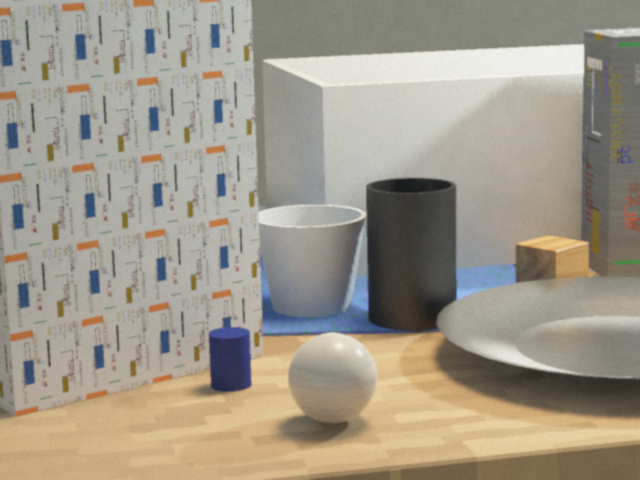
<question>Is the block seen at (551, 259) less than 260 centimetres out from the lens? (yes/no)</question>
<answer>Yes.</answer>
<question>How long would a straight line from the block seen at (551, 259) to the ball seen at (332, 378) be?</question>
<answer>Just about 34.9 centimetres.</answer>
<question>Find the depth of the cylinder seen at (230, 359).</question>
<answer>It's 99.7 centimetres away.</answer>
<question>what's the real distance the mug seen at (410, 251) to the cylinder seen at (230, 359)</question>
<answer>Around 18.9 centimetres, point to point.</answer>
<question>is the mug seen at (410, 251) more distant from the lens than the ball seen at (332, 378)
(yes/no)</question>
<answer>Yes.</answer>
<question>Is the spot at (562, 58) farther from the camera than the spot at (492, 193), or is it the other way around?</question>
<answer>The spot at (562, 58) sits farther back.</answer>
